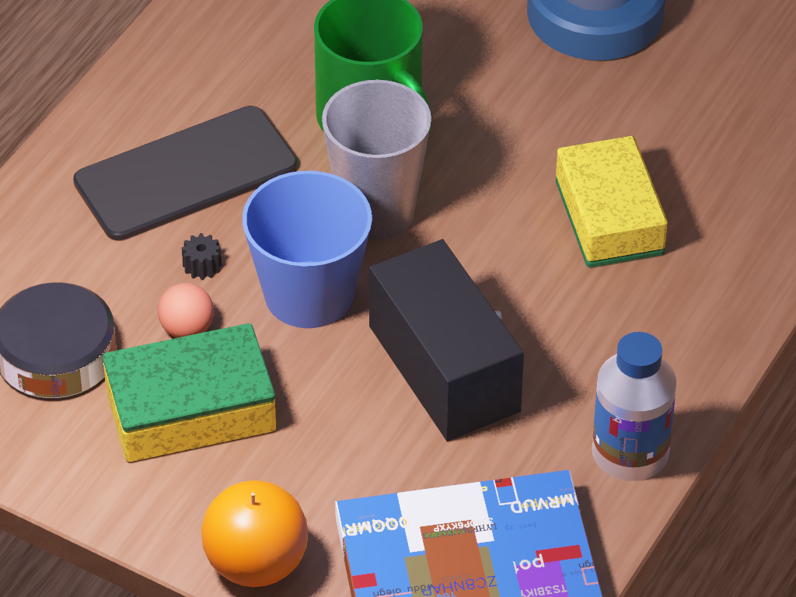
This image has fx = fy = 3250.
Find the distance between the cup at [307, 245] and the camera. [m] about 2.35 metres
Camera-to-point at [211, 243] range (m)? about 2.35 metres
Need depth of the gear at [201, 256] from the camera. [m] about 2.34 metres
Which of the point at [241, 71] or the point at [637, 354] is the shorter distance from the camera? the point at [637, 354]
Checking: how far is the sponge at [611, 201] from my camera right now (m)? about 2.35 metres
